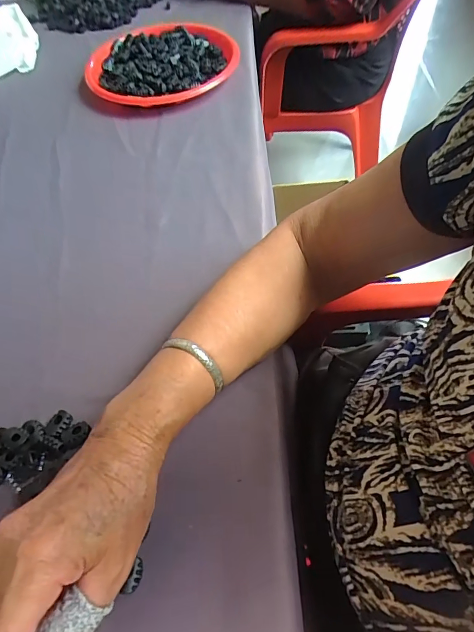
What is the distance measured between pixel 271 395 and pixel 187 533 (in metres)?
0.12

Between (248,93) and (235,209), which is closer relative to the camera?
(235,209)

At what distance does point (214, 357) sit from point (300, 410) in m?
0.14

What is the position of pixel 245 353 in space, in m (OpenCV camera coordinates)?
(0.006, 0.028, 0.302)

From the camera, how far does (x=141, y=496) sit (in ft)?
0.75

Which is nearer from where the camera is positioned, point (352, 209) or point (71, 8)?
point (352, 209)

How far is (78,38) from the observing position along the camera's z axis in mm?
697

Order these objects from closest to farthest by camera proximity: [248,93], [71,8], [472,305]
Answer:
1. [472,305]
2. [248,93]
3. [71,8]

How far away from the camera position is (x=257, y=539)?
11.29 inches

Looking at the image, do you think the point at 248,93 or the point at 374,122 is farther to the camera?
the point at 374,122

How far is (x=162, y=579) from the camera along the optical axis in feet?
0.89

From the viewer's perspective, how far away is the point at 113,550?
0.696 feet

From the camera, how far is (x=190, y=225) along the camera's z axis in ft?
1.47

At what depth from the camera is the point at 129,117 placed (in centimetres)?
56.8

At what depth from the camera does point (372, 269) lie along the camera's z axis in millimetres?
330

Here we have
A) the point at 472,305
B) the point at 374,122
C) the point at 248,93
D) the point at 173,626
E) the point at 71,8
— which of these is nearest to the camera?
the point at 472,305

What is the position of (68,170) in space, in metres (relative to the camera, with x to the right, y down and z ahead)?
(-0.218, -0.188, 0.518)

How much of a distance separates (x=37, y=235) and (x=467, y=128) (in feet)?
1.43

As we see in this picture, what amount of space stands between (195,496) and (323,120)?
0.88 metres

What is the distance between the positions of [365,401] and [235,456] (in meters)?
0.11

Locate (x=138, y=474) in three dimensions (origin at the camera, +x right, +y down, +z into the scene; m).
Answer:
(-0.057, 0.092, 0.233)

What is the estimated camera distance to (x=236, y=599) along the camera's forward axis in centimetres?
27.0

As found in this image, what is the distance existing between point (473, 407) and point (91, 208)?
0.44 m
